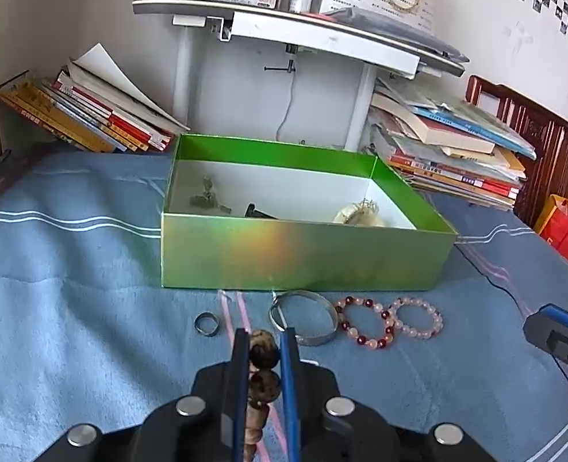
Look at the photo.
**Question:** Measure the straight-line distance from the surface at column 263, row 152 to the surface at column 501, row 291. In metres, please. Answer in JSON.
**Answer:** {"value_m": 0.357}

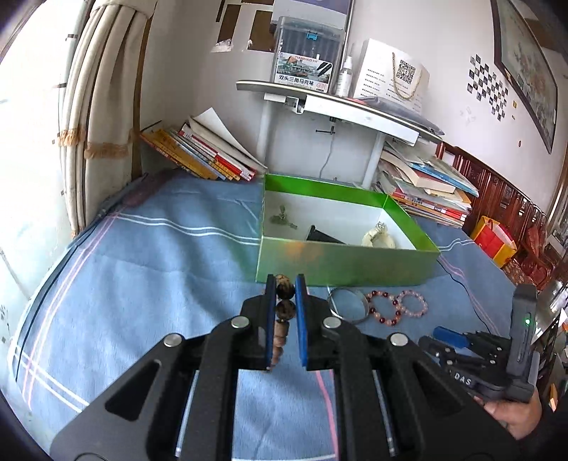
**Question:** Measure the straight-line distance from the surface at column 427, row 326 to the surface at column 257, row 326. In metres, please. Answer in JSON.
**Answer:** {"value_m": 0.291}

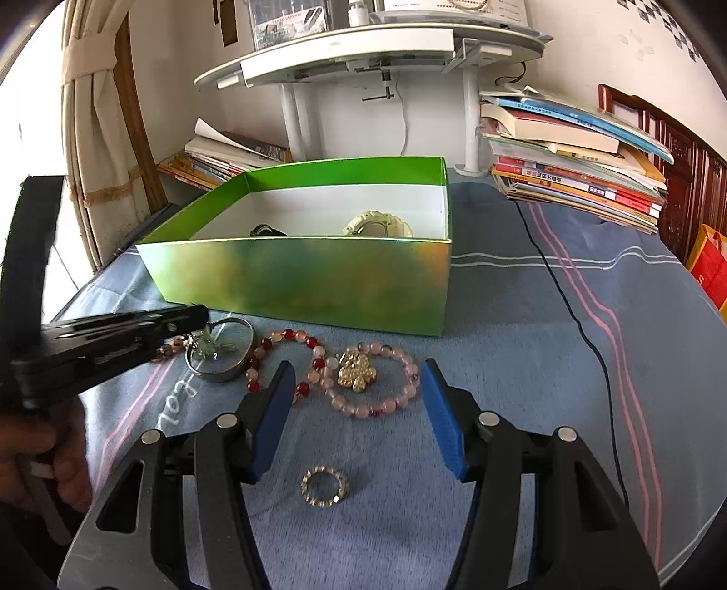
**Question:** Measure the straight-line distance from the surface at column 211, row 324 to the surface at column 287, row 79. In metres, please. Answer in JSON.
**Answer:** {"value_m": 0.377}

